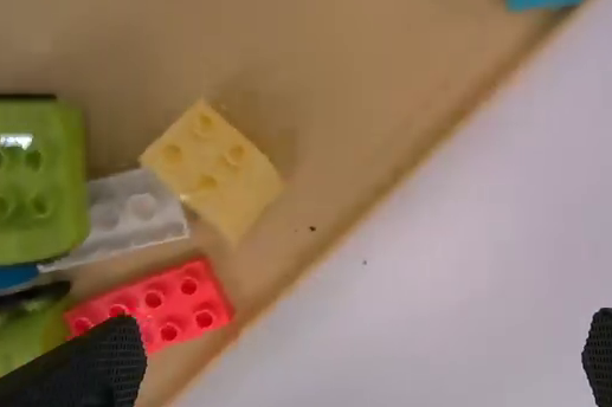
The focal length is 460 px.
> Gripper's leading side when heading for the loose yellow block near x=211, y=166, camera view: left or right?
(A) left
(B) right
A
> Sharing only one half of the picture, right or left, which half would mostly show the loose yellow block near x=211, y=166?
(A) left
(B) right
A
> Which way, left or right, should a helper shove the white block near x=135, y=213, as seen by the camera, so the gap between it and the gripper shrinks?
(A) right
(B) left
A
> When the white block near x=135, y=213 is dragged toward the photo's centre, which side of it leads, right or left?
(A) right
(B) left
A
